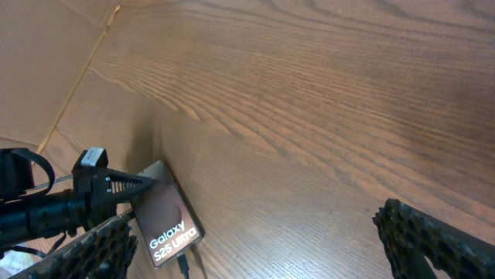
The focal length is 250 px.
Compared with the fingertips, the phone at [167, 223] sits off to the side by 12.2 centimetres left.
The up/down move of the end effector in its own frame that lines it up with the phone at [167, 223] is 20.9 centimetres down.
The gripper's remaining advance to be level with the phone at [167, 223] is 22.4 centimetres.
